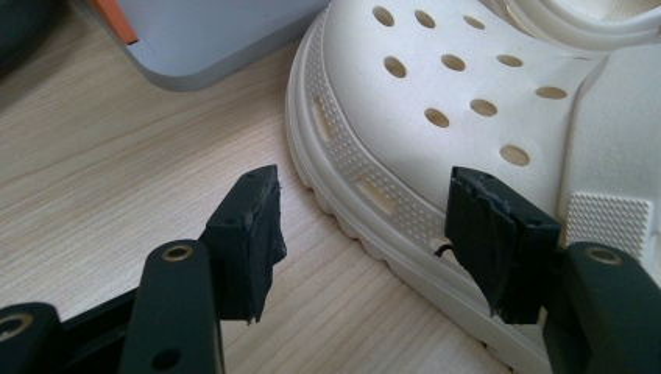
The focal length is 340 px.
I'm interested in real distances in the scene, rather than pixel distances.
A straight line from the spot at [644, 298] to the spot at [60, 184] would be 7.6 in long.
Comparing the spot at [334, 125] and the spot at [644, 298], the more distant object is the spot at [334, 125].
The spot at [328, 206] lies at roughly 6.2 in from the camera.
Of the spot at [60, 184] and the spot at [197, 264], the one with the larger depth is the spot at [60, 184].
The spot at [27, 59] is at a depth of 6.4 in.
